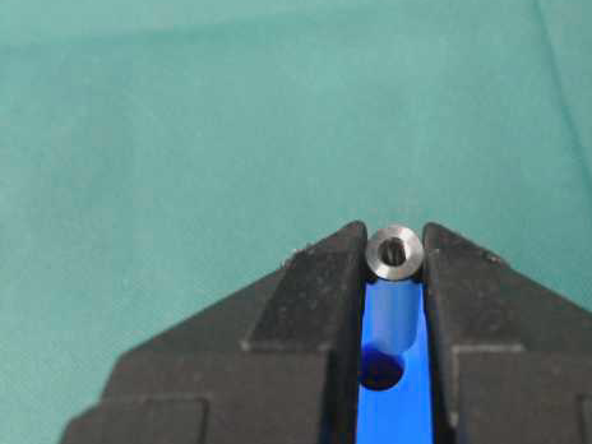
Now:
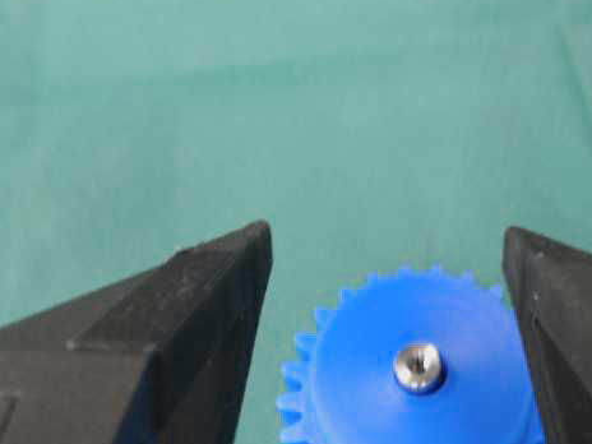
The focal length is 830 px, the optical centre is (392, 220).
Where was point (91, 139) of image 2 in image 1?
[46, 106]
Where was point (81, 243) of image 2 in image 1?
[37, 217]
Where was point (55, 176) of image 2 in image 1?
[10, 146]
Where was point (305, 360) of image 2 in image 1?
hidden
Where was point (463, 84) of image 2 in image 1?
[431, 47]
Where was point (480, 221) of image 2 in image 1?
[445, 195]
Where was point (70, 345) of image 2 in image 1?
on the gripper
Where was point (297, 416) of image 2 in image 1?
hidden
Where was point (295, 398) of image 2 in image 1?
hidden
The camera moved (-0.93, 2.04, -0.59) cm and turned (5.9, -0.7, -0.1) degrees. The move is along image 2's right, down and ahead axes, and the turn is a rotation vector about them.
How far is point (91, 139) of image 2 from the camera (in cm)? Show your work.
In image 1: (46, 106)
Lens distortion: small
With the camera's turn undone = (46, 106) rotated by (-5.9, 0.7, 0.1) degrees = (61, 192)
Shift in y = 192 − 139 = 53 px
Pixels from centre = 192 − 220 = -28 px
Depth = (focal length × move down − pixels from centre × move ahead) / shift = (830 × 2.04 − (-28) × (-0.59)) / 53 = (1693.2 − 16.52) / 53 = 1676.68 / 53 = 31.6 cm
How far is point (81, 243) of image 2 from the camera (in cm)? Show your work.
In image 1: (37, 217)
Lens distortion: small
With the camera's turn undone = (37, 217) rotated by (-5.9, 0.7, 0.1) degrees = (47, 302)
Shift in y = 302 − 243 = 59 px
Pixels from centre = 302 − 220 = 82 px
Depth = (focal length × move down − pixels from centre × move ahead) / shift = (830 × 2.04 − 82 × (-0.59)) / 59 = (1693.2 − (-48.38)) / 59 = 1741.58 / 59 = 29.5 cm
